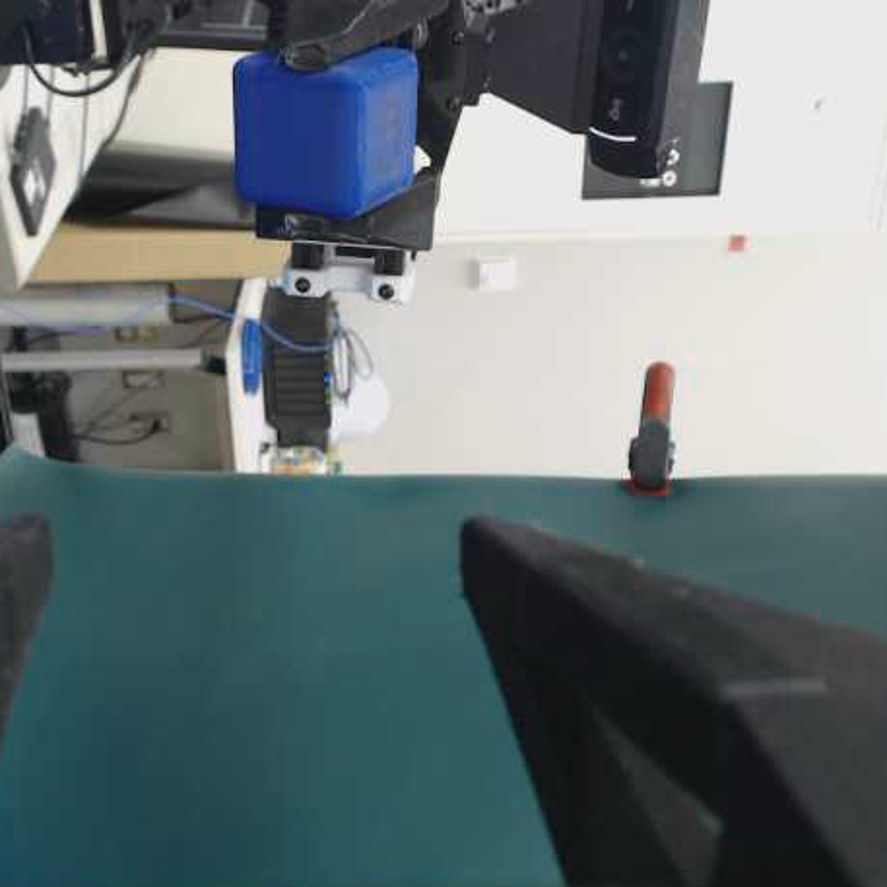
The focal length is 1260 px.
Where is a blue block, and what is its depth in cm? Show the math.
Location: (325, 136)
Edge pixels: (327, 70), (327, 214)
Size in pixels = 214 − 70 = 144 px
Real size ≈ 3.8 cm
Depth = focal length × real size ÷ size in pixels = 1260 × 3.8 ÷ 144 = 33.2 cm
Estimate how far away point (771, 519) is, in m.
0.837
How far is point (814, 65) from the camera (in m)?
2.539
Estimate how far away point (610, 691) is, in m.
0.110
